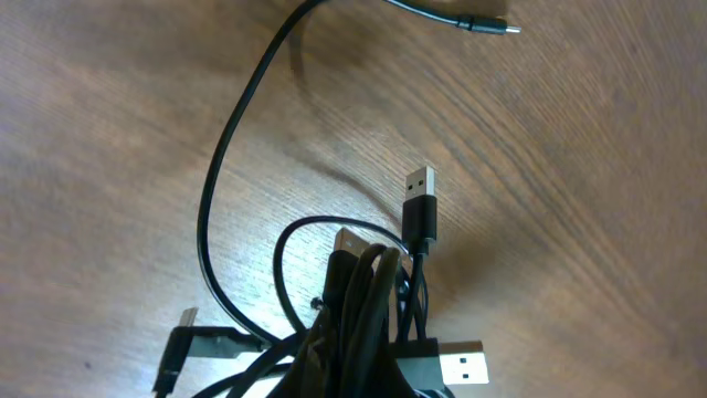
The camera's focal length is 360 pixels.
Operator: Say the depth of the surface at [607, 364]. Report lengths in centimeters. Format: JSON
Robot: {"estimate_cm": 37}
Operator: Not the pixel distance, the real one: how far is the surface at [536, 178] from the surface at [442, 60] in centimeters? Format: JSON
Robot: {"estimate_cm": 10}
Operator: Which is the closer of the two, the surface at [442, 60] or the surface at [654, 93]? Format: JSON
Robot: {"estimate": "surface at [442, 60]"}
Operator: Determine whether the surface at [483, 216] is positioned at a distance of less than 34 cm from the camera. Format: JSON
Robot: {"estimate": true}
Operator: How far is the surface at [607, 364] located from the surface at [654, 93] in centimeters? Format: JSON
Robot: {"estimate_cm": 30}
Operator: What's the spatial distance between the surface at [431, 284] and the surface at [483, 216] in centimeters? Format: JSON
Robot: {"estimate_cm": 6}
